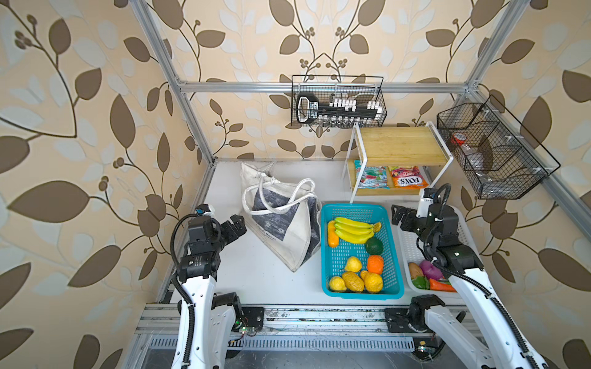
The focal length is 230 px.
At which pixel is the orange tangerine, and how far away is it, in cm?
(375, 263), 81.8 cm
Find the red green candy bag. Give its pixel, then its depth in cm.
(373, 177), 90.5 cm
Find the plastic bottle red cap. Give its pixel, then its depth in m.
(473, 159), 0.726 m
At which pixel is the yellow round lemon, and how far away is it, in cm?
(373, 281), 77.5 cm
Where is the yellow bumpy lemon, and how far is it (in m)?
(352, 280), 0.791 m
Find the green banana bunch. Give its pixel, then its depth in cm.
(349, 230), 91.6 cm
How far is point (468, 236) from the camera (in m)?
0.849
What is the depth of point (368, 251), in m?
0.881
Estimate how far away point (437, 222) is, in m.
0.547
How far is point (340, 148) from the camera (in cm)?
121.2
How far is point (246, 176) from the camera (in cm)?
82.6
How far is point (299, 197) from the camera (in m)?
0.778
